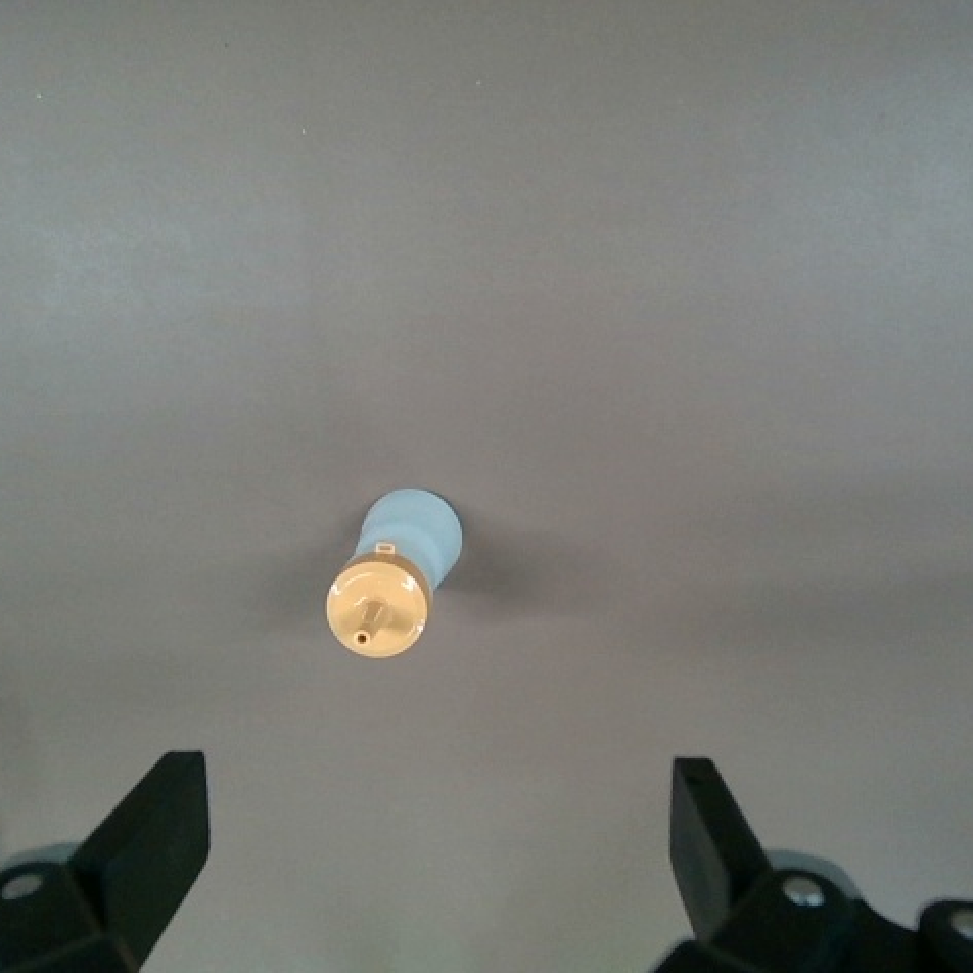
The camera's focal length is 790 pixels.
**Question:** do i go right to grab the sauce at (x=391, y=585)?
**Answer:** No.

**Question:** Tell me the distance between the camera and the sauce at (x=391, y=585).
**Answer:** Roughly 40.9 centimetres.

